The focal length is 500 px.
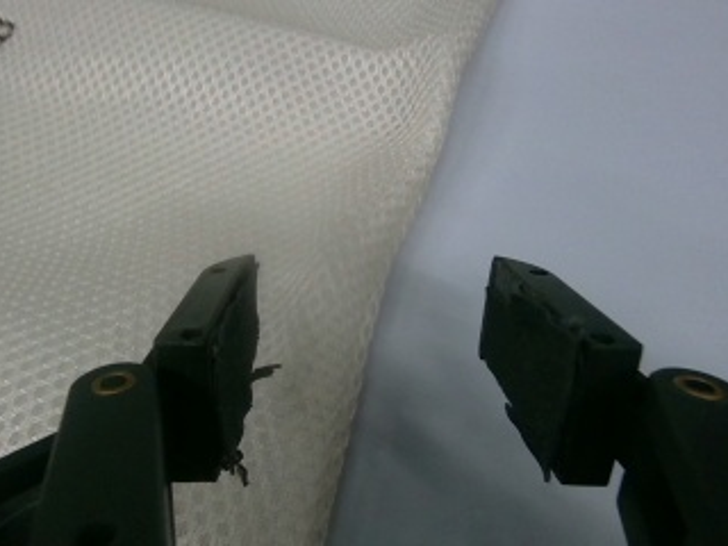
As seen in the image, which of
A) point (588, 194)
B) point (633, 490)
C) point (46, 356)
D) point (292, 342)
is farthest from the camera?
point (588, 194)

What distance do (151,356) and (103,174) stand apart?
113 millimetres

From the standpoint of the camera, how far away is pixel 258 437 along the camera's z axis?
0.374ft

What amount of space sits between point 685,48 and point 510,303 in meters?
0.179

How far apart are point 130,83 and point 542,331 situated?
0.532 ft

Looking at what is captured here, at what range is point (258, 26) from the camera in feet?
0.567

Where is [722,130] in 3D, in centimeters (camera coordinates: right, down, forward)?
(12.5, -5.0, 18.4)

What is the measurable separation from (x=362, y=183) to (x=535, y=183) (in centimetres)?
6.1

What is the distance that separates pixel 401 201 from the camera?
0.143 m

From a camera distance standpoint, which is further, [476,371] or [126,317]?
[476,371]

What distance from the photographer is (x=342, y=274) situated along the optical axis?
5.27 inches

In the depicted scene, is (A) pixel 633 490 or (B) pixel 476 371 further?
(B) pixel 476 371

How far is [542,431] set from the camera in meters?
0.081

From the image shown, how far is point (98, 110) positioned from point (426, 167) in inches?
4.61

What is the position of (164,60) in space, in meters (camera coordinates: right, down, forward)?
(-0.071, -0.076, 0.170)

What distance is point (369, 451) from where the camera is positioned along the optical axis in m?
0.126

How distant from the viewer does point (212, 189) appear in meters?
0.157

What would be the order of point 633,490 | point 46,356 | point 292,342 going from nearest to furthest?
1. point 633,490
2. point 46,356
3. point 292,342

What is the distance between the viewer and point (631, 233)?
161 mm

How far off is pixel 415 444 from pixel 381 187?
0.071 m

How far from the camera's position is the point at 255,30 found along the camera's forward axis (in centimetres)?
17.2

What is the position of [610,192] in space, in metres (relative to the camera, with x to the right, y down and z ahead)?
(0.080, -0.026, 0.169)

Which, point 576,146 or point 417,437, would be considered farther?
point 576,146
